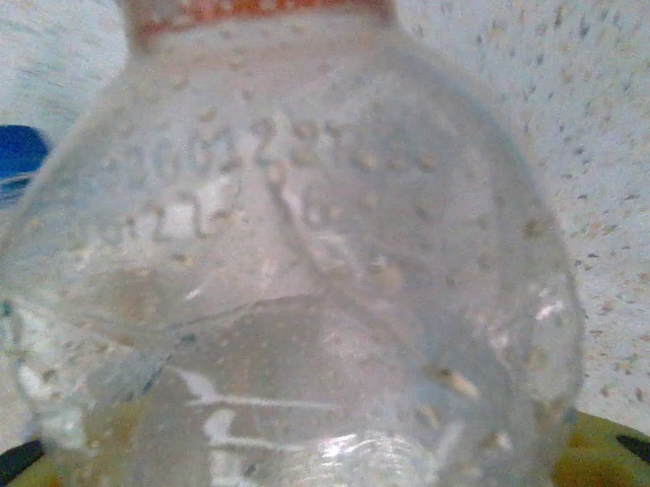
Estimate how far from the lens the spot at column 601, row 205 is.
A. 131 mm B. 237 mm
A
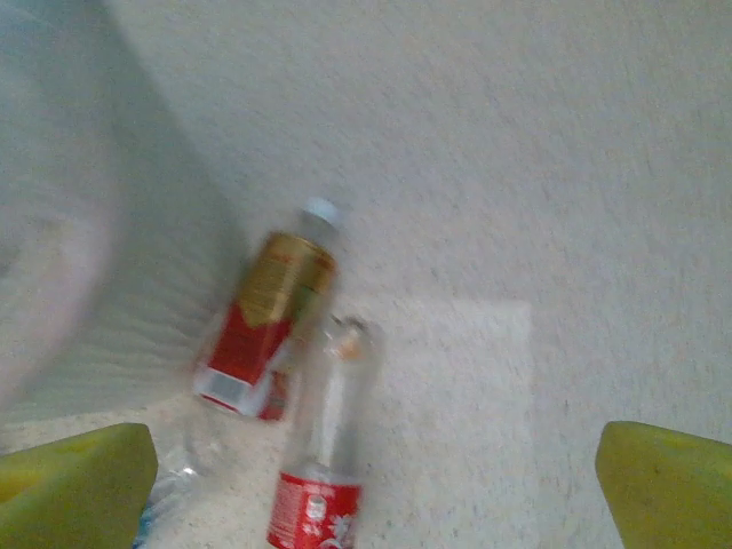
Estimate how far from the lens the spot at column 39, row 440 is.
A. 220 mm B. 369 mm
B
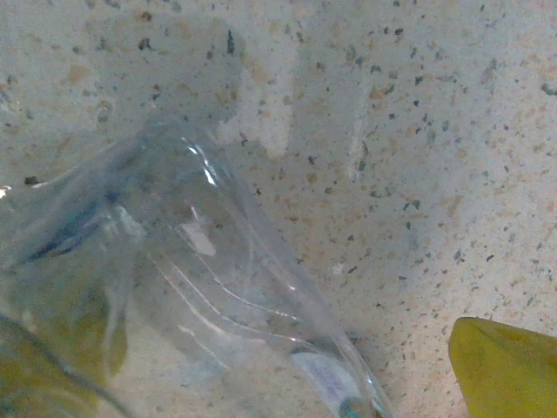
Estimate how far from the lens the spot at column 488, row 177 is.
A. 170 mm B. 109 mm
B
